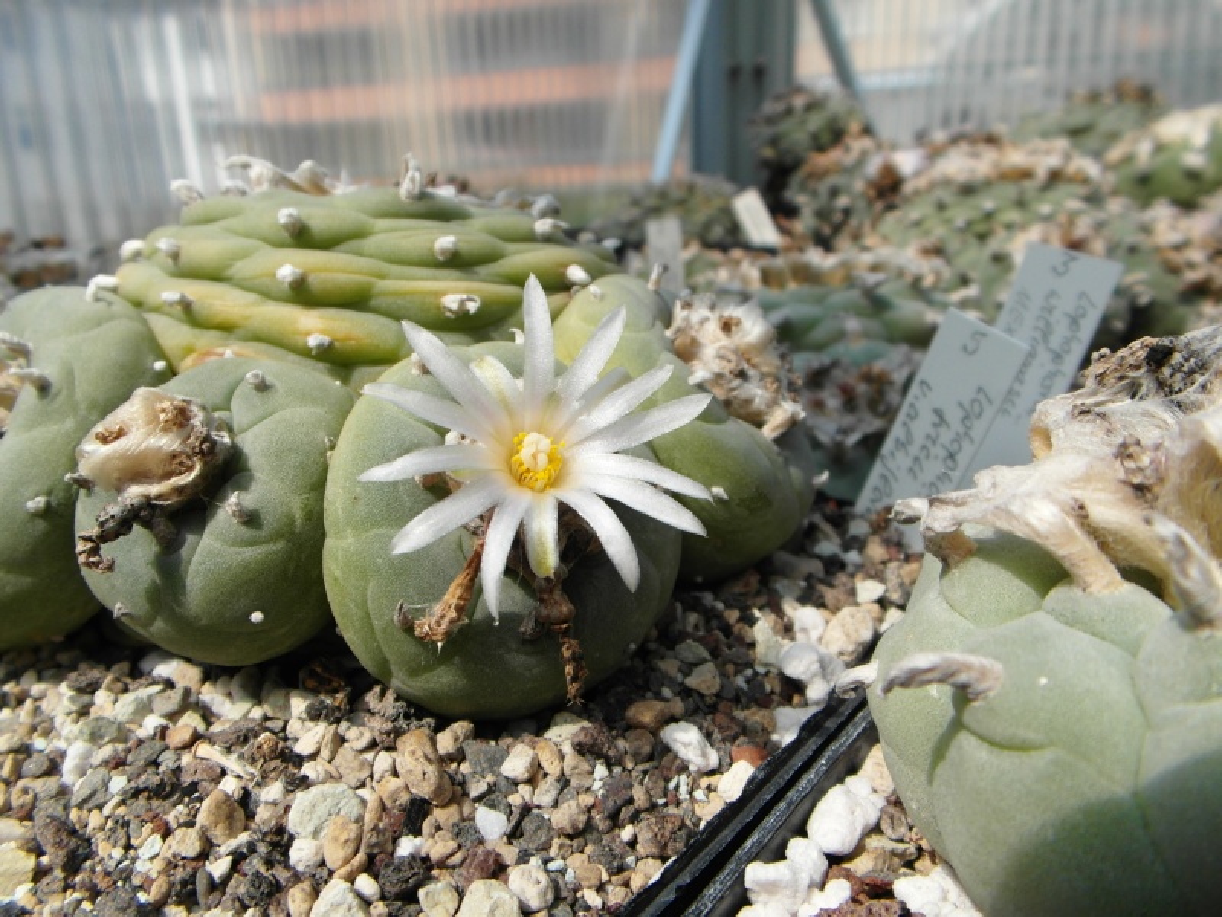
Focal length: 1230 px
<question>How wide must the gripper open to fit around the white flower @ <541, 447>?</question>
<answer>0.037 metres.</answer>
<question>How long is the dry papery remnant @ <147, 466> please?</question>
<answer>0.022 metres.</answer>
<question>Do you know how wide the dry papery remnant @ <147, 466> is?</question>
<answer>0.013 metres.</answer>
